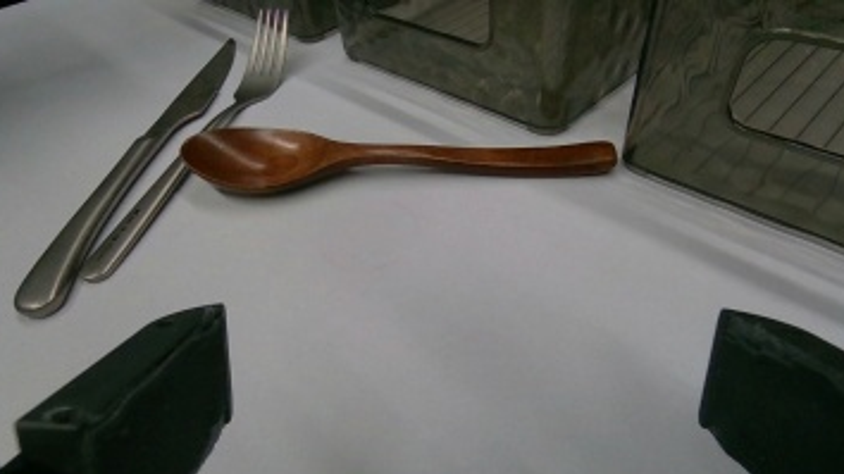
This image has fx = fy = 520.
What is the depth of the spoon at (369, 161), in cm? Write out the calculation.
True size: about 17.6 cm
Edge pixels: (187, 161), (613, 161)
Size in the image = 613 - 187 = 426 px
Distance from the camera = focal length * true size / size in the image = 520 * 17.6 / 426 = 21.5 cm
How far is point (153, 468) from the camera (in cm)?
6.7
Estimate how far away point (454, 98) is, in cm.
25.7
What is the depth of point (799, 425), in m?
0.07
